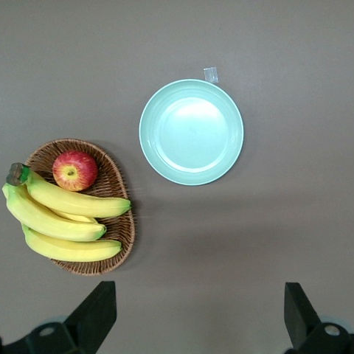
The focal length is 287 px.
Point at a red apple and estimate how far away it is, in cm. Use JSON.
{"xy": [74, 170], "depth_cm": 51.0}
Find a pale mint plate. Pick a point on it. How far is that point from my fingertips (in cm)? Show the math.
Where the fingertips would meet: pixel (201, 288), depth ≈ 16.4 cm
Pale mint plate: pixel (191, 131), depth ≈ 55.3 cm
Ahead = object depth − fingertip depth = 55.3 − 16.4 = 38.9 cm
Right of the fingertips ≈ -4.3 cm
Down from the fingertips ≈ -15.6 cm
Distance = √(ahead² + right² + down²) = √(38.9² + (-4.3)² + (-15.6)²) = 42.1 cm
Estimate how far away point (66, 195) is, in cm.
51.4
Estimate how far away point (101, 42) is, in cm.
53.7
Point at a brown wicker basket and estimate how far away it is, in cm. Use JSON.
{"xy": [122, 222], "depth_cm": 57.6}
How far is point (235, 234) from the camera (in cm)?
59.0
